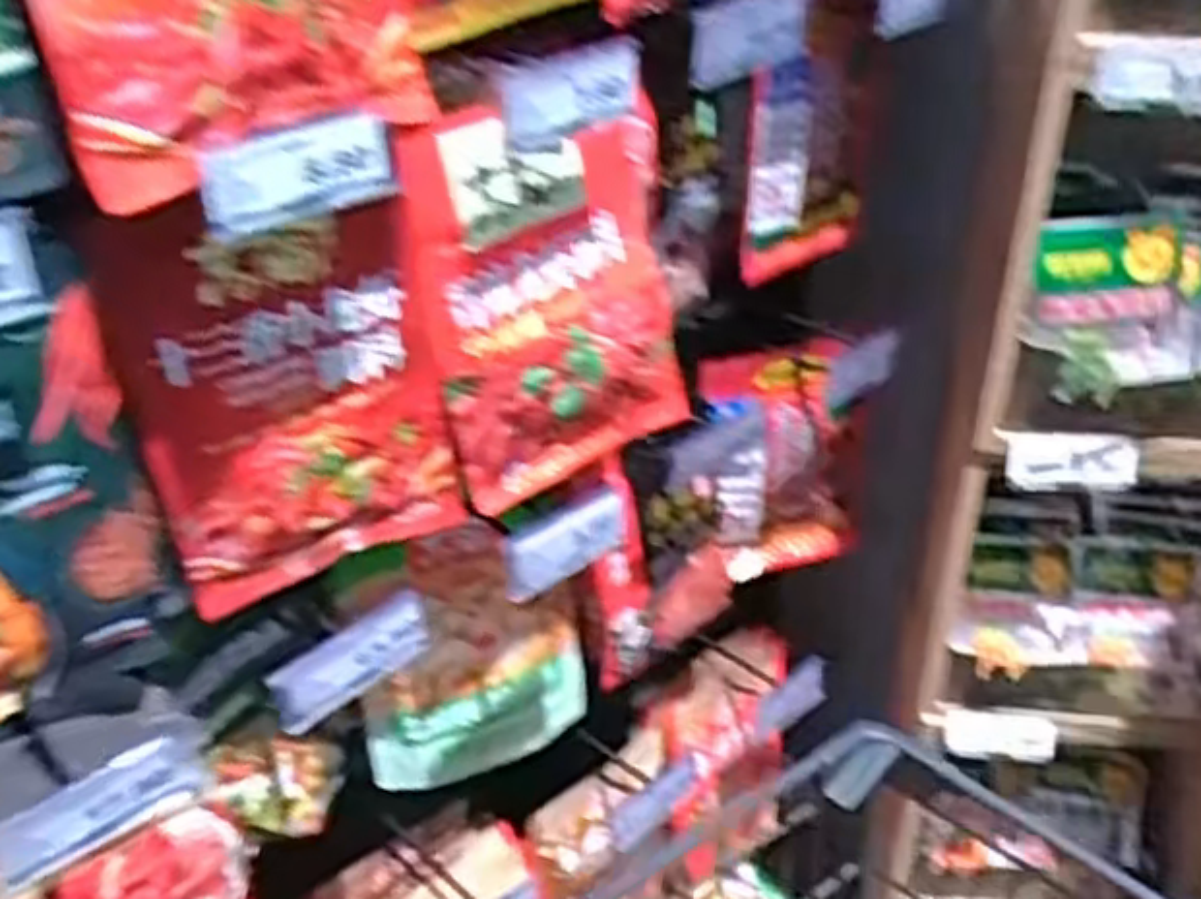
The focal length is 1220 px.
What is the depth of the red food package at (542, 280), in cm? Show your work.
Edges: (485, 105), (534, 497)
Actual span ≈ 24.7 cm
Span in pixels = √((534 − 485)² + (497 − 105)²) = 395 px
Depth = focal length × actual span / span in pixels = 1220 × 24.7 / 395 = 76.3 cm
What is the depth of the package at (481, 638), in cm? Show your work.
Edges: (437, 533), (492, 771)
Actual span ≈ 19.9 cm
Span in pixels = √((492 − 437)² + (771 − 533)²) = 244 px
Depth = focal length × actual span / span in pixels = 1220 × 19.9 / 244 = 99.5 cm
